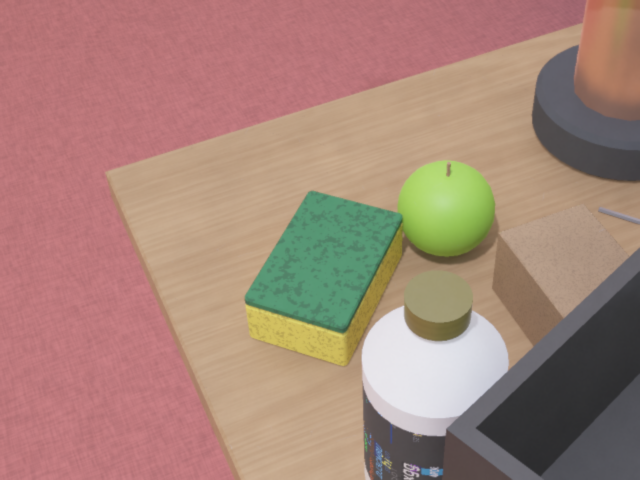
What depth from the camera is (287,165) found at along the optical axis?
729 millimetres

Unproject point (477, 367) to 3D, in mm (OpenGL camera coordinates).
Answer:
(70, -57, -462)

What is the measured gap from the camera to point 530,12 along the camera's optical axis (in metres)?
2.150

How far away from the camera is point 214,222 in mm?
693

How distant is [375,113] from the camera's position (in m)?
0.765

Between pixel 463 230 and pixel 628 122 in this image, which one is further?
pixel 628 122

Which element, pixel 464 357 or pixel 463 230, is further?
pixel 463 230

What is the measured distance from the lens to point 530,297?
1.941 ft

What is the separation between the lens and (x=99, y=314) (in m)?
1.633

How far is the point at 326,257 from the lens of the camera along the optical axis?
2.021 feet

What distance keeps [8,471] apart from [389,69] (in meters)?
1.053

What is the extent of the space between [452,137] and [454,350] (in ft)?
1.027

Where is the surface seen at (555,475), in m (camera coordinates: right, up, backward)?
(0.124, -0.124, -0.547)

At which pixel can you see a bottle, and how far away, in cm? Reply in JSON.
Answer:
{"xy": [424, 376], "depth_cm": 45.8}

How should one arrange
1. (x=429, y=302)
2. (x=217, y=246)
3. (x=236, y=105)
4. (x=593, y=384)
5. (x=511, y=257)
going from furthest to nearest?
(x=236, y=105)
(x=217, y=246)
(x=511, y=257)
(x=593, y=384)
(x=429, y=302)

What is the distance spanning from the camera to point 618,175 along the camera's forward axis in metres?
0.696

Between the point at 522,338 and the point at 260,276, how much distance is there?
159 millimetres

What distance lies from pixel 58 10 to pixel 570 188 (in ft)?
5.767
